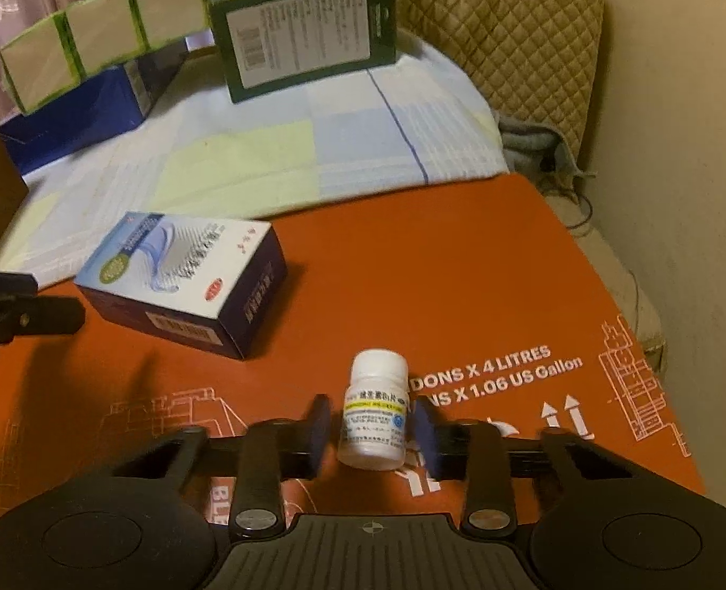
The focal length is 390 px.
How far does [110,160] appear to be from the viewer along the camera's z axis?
0.360 m

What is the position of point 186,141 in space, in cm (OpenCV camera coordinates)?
(-17.9, -15.6, 35.6)

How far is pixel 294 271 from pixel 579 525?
211 mm

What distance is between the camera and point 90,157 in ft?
1.235

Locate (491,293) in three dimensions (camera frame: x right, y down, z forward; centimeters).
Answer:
(7.3, -0.1, 21.8)

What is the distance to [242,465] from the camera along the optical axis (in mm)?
74

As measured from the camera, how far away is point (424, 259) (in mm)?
237

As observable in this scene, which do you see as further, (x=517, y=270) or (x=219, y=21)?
(x=219, y=21)

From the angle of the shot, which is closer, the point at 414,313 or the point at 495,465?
the point at 495,465

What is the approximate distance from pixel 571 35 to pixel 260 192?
0.639 metres

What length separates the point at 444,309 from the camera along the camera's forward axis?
21.4 centimetres

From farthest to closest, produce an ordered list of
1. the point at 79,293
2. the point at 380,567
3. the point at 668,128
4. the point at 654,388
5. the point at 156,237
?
the point at 668,128, the point at 79,293, the point at 156,237, the point at 654,388, the point at 380,567

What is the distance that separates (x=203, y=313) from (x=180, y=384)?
5.1 centimetres

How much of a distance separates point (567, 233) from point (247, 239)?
0.204 metres

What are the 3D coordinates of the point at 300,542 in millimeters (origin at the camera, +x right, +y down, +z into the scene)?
(-10, 37, 51)

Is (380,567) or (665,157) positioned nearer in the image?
(380,567)

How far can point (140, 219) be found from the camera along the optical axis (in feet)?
0.746

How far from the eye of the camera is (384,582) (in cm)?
4.4

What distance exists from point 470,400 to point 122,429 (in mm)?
185

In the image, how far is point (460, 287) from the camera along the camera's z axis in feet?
0.729

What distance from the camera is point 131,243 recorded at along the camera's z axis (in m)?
0.213

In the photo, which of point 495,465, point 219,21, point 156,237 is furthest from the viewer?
point 219,21

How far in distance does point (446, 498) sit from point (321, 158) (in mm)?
259
